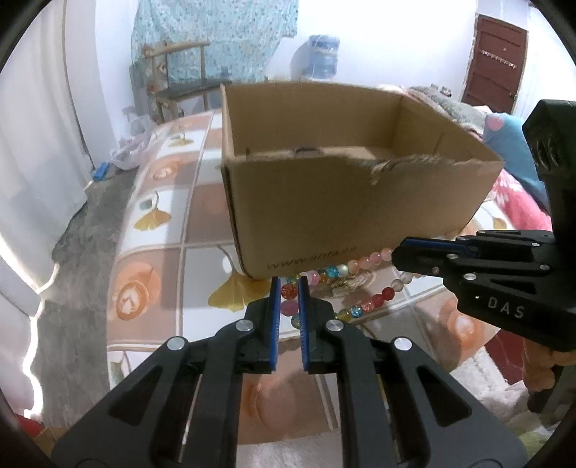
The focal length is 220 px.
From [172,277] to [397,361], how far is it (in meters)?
0.182

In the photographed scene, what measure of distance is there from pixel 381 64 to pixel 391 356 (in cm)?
240.1

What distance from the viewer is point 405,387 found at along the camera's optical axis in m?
0.045

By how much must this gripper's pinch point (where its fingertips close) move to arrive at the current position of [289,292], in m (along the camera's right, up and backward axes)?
(0.000, -0.004, -0.003)

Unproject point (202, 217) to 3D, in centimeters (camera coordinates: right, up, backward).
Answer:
(-9.4, 1.3, -22.5)

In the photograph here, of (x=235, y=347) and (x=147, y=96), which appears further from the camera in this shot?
(x=147, y=96)

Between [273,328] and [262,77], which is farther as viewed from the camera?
[262,77]

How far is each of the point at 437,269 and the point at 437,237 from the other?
0.441 feet

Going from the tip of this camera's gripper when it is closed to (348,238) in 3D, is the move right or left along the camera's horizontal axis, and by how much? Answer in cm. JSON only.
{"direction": "right", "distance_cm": 4.5}

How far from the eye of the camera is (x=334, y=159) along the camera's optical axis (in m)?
0.106

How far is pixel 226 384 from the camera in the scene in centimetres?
4.8

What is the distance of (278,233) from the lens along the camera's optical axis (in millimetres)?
141

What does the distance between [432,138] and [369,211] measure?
9.53 inches

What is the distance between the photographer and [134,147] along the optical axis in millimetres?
1049

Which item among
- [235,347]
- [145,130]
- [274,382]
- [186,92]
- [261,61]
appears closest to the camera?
[235,347]

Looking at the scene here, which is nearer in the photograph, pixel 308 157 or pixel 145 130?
pixel 308 157

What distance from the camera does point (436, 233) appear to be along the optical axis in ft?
0.704

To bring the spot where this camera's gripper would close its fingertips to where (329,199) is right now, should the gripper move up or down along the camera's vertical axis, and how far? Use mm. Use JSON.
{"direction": "up", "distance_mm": 53}

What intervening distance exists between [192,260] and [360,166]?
16.0 centimetres

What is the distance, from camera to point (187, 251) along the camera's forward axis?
194 millimetres

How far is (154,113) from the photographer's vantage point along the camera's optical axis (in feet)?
4.085

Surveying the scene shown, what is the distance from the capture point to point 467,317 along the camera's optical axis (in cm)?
15.2

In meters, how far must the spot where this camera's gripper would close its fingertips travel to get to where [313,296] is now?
0.051

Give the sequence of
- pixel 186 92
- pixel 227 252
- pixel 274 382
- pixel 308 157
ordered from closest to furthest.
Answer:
pixel 308 157 → pixel 274 382 → pixel 227 252 → pixel 186 92

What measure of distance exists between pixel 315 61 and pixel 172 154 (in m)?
1.636

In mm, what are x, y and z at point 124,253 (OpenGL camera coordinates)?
(-175, -26, -186)

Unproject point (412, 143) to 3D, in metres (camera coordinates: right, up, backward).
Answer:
(0.209, 0.147, -0.316)
